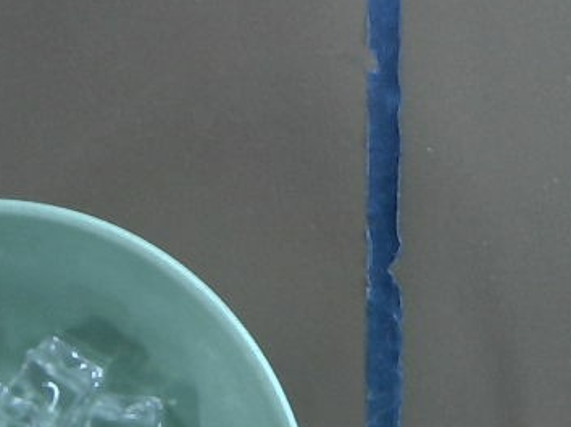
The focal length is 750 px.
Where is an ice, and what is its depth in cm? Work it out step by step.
Location: (55, 384)
Edges: (20, 372), (84, 407)
Apparent size = √((84 - 20)² + (407 - 372)²) = 73 px
Real size ≈ 1.9 cm
Distance from the camera = focal length · real size / apparent size = 750 · 1.9 / 73 = 19.5 cm
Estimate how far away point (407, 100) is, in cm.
21.3
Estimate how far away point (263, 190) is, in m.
0.211
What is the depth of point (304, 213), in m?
0.210
